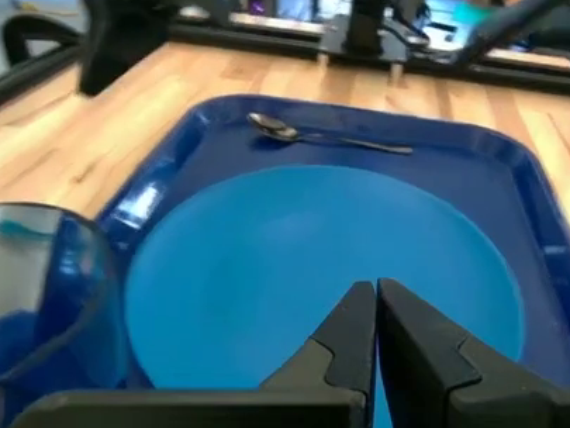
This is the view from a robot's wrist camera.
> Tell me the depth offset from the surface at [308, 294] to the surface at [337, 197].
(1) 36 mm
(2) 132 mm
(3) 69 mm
3
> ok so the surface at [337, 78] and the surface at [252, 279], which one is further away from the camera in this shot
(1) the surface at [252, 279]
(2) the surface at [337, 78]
2
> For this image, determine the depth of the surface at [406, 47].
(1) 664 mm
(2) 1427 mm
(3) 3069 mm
1
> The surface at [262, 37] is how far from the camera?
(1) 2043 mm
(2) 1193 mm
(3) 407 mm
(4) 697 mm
4
